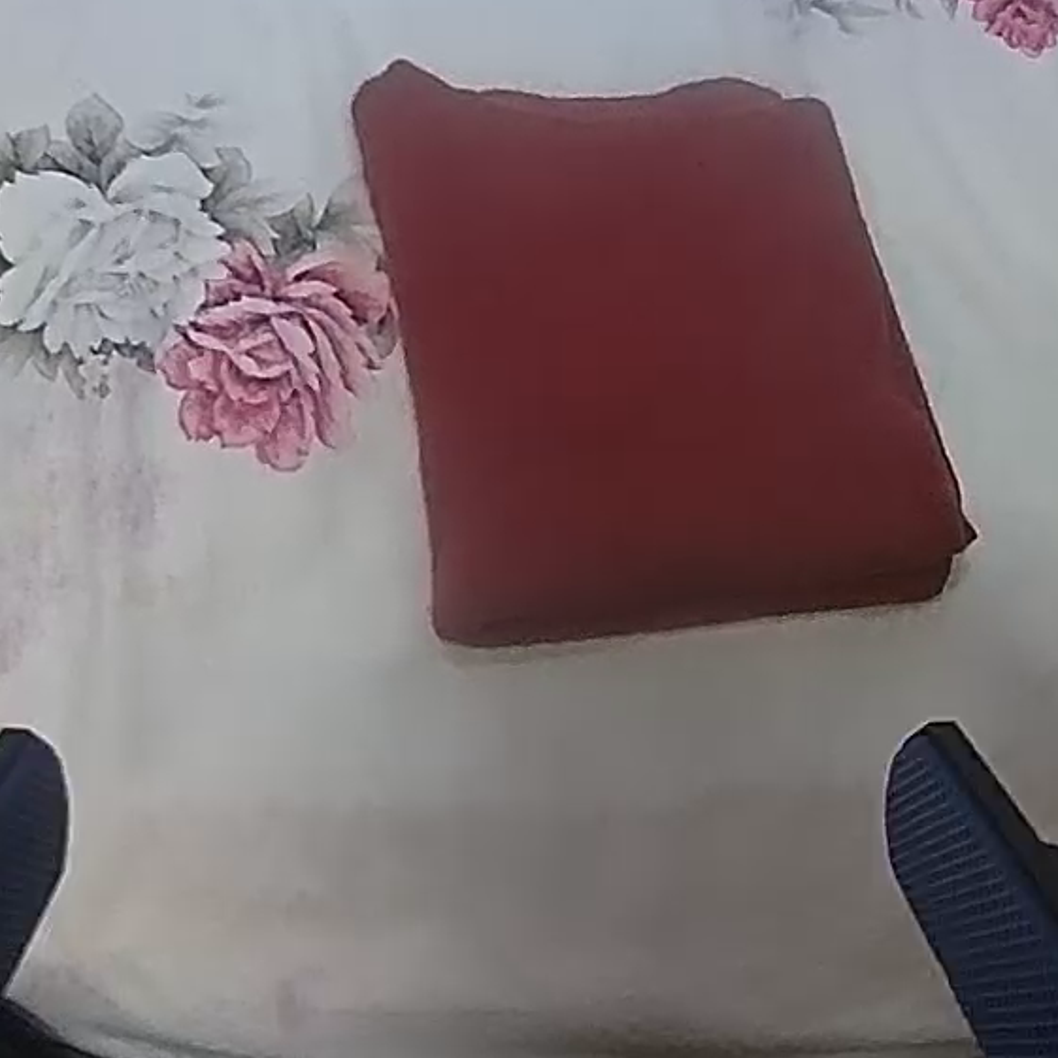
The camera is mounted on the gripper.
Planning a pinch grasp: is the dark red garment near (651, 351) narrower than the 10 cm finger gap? Nope.
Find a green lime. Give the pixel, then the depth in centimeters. Not in the image.
